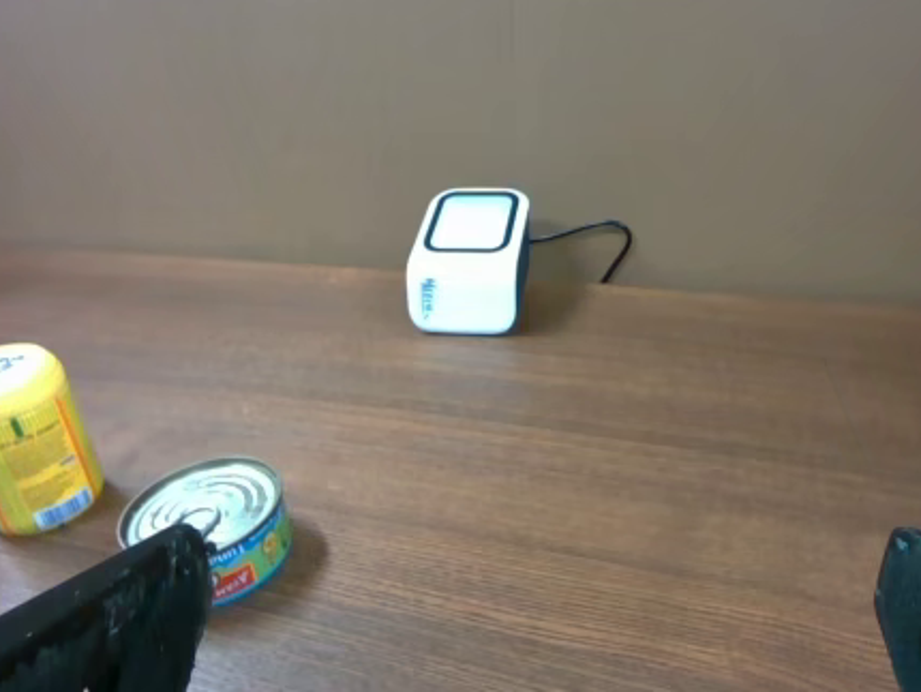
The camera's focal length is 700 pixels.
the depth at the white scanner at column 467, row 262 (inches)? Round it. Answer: about 22 in
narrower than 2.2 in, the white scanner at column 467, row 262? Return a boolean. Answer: false
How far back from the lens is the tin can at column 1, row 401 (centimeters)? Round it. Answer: about 34 cm
